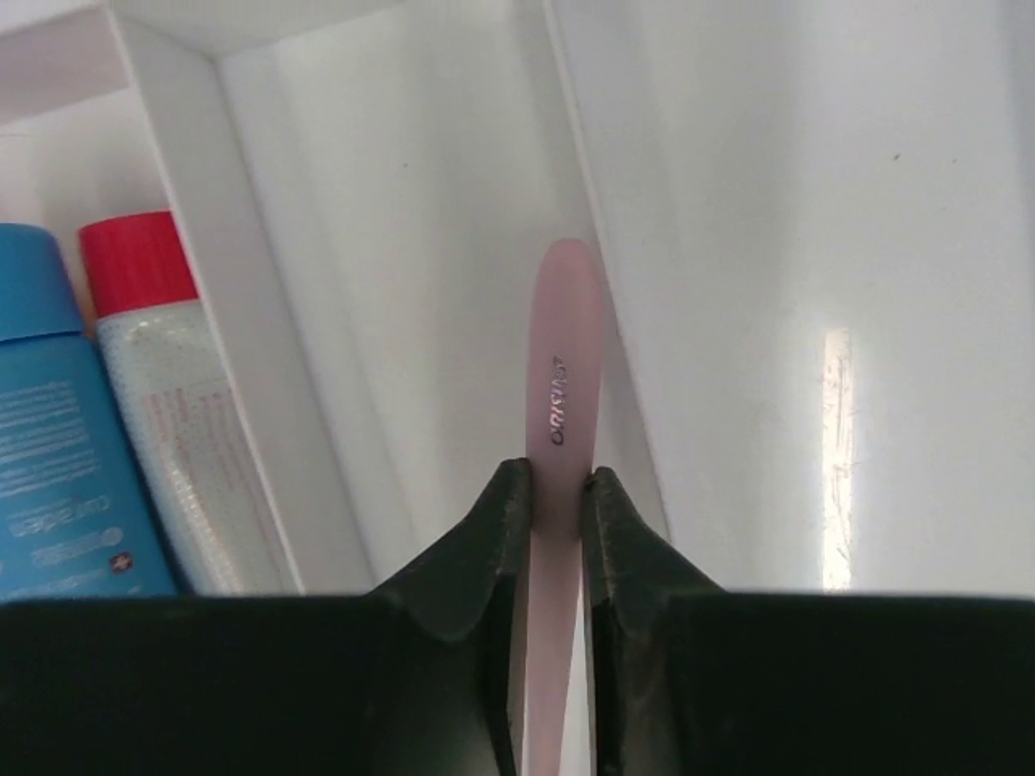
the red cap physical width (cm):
2.0
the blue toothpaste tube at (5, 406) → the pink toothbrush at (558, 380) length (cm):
10.4
